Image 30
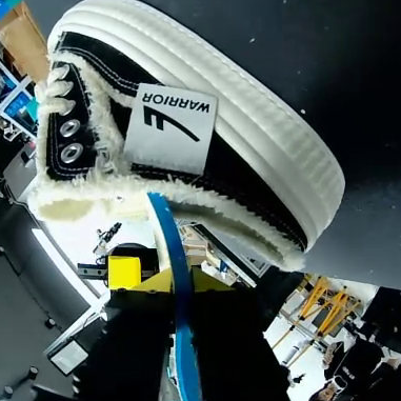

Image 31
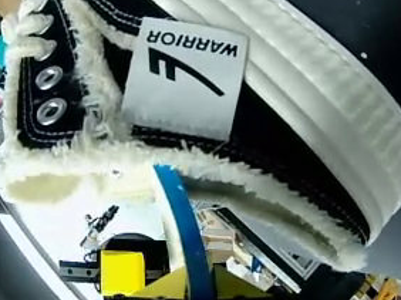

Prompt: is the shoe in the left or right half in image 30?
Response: right

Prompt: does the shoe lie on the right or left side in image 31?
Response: right

